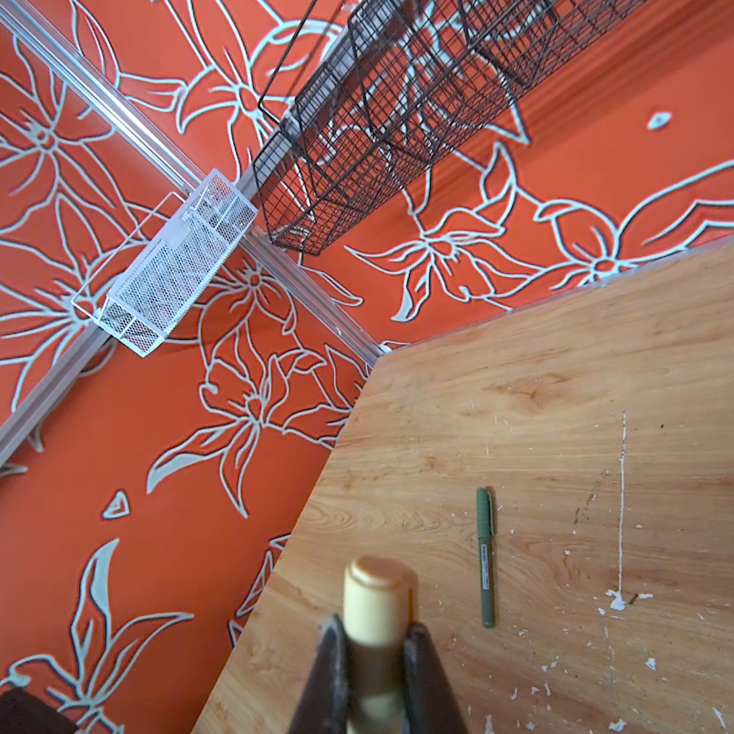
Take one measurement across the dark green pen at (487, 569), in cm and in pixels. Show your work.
Real span ≈ 13.5 cm
Opposite edges: (485, 487), (490, 628)
Span in the image = √((490 - 485)² + (628 - 487)²) = 141 px
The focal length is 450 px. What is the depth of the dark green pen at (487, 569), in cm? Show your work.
Depth = focal length × real span / span in the image = 450 × 13.5 / 141 = 43.1 cm
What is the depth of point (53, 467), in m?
0.64
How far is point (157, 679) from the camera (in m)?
0.68
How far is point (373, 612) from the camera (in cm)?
8.4
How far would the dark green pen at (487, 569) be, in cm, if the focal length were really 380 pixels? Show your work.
Depth = focal length × real span / span in the image = 380 × 13.5 / 141 = 36.4 cm
